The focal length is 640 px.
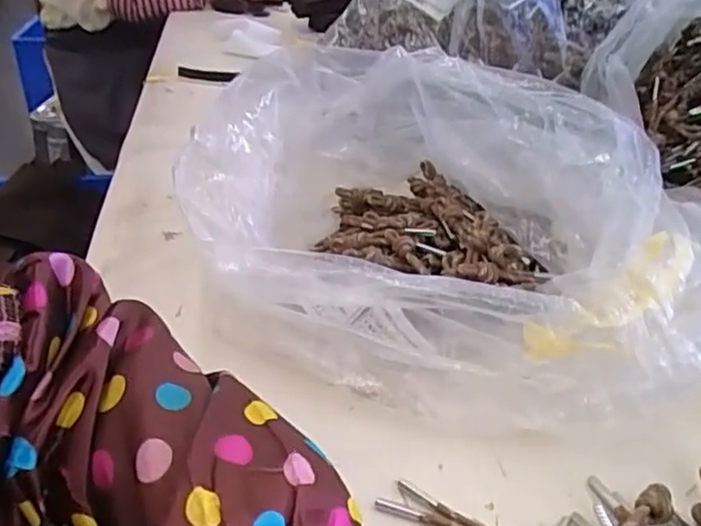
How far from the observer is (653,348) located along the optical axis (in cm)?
35.6

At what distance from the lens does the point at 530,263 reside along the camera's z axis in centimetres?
48.2

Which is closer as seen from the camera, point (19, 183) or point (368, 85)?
point (368, 85)

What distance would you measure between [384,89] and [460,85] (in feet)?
0.215

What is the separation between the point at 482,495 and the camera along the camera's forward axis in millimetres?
362

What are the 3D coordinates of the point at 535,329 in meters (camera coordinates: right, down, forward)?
(0.107, 0.038, 0.374)

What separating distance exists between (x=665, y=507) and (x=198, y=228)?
0.330 m

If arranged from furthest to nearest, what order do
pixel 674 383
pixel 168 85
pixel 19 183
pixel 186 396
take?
pixel 19 183
pixel 168 85
pixel 674 383
pixel 186 396

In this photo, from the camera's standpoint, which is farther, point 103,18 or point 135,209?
point 103,18

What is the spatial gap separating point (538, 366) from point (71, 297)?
0.866 feet

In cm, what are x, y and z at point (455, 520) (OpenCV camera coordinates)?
(5.4, 13.4, 33.8)

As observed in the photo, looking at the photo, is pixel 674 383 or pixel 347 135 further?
pixel 347 135

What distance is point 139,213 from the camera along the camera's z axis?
62.3cm

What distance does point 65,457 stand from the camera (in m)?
0.289

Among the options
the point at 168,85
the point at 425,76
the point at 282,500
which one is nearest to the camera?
the point at 282,500

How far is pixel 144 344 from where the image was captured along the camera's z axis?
12.63 inches

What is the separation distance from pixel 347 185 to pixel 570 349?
0.291 m

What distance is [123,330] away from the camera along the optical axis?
32.9 centimetres

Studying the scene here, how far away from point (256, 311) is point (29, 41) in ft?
7.099

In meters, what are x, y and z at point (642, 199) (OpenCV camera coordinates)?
(0.195, -0.043, 0.430)

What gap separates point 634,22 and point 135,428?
0.432 meters

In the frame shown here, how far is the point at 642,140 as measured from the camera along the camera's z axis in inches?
17.35

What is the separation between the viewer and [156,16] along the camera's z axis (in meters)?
1.548
